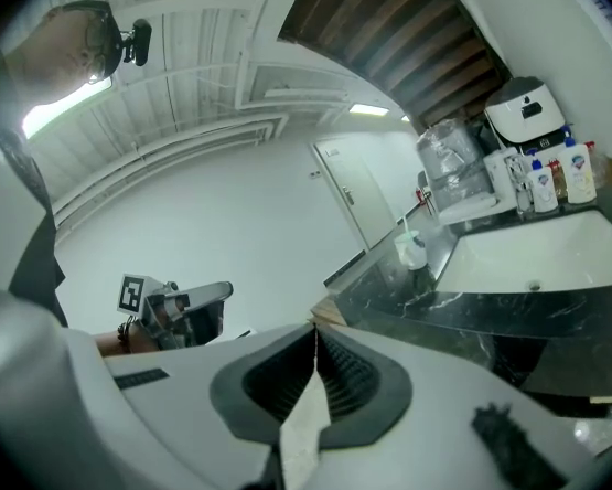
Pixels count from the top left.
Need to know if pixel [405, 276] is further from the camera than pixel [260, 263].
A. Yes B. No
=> B. No
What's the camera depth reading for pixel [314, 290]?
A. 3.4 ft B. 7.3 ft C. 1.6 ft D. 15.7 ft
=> B. 7.3 ft
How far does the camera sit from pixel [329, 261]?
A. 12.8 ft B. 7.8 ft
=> B. 7.8 ft
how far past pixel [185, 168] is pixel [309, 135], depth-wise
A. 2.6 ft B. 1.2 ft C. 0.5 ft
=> A. 2.6 ft
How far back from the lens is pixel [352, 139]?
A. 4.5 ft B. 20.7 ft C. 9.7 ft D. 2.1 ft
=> C. 9.7 ft
